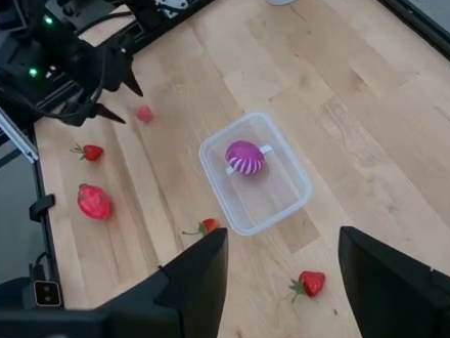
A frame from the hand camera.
Q: Moving from the small red strawberry at pixel x=91, y=152 to the magenta ball, does the horizontal pixel coordinate increase?
A: yes
Q: With a horizontal ruler's zero at the left edge of the photo, which has the smaller reading, the magenta ball or the small red strawberry at pixel x=91, y=152?
A: the small red strawberry
